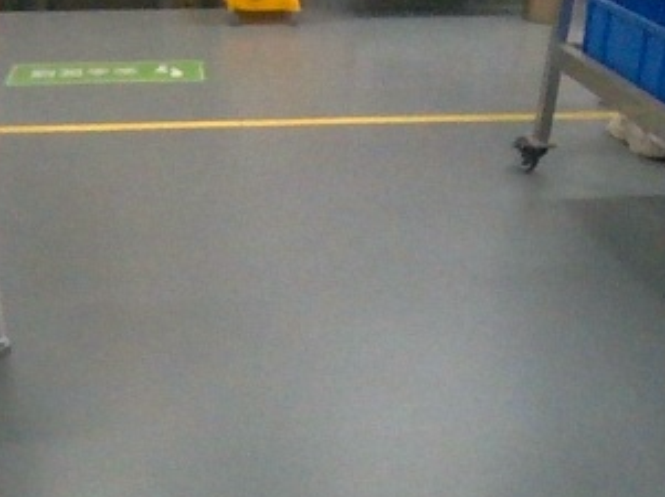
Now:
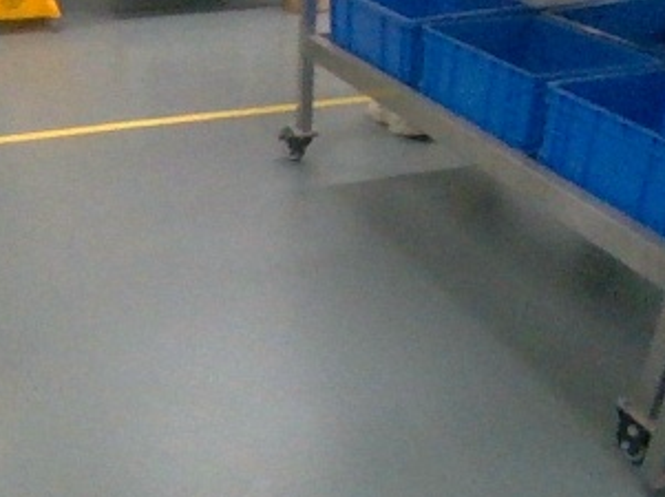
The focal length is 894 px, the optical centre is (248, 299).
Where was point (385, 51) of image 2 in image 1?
[643, 66]
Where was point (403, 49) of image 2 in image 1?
[664, 65]
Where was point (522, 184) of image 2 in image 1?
out of view
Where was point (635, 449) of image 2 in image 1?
out of view
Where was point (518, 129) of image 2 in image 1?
out of view
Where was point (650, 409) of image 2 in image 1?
out of view
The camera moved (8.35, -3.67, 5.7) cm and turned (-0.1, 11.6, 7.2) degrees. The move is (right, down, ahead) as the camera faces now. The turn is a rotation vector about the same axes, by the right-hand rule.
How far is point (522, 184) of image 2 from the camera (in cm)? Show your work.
In image 1: out of view, so can't triangulate
Estimated depth ~ 172.3 cm
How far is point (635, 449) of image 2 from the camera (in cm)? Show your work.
In image 1: out of view, so can't triangulate
Estimated depth ~ 153.8 cm
